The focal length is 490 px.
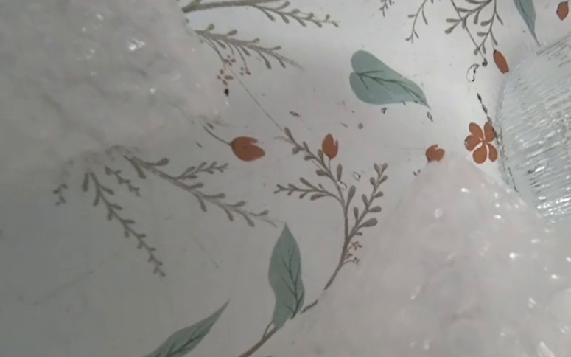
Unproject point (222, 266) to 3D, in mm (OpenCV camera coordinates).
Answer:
(-16, 24, 146)

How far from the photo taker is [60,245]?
0.141 meters

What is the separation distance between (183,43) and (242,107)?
0.075 feet

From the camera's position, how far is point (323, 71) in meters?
0.167

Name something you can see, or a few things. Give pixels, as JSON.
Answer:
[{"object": "bubble wrap", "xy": [480, 338]}]

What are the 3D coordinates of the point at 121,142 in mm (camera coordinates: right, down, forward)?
(-42, -8, 150)

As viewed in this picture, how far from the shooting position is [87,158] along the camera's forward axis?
5.79 inches

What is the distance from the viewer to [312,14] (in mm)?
170

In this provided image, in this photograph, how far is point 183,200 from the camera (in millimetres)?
149

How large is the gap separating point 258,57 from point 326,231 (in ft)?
0.177

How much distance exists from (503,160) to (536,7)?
6.7 centimetres

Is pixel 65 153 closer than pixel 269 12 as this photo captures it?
Yes

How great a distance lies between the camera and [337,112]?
0.539 feet

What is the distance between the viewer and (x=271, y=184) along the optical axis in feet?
0.507

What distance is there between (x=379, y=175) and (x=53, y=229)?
0.298 ft

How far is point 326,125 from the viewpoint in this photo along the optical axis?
162mm

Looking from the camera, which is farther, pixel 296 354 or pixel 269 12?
pixel 269 12
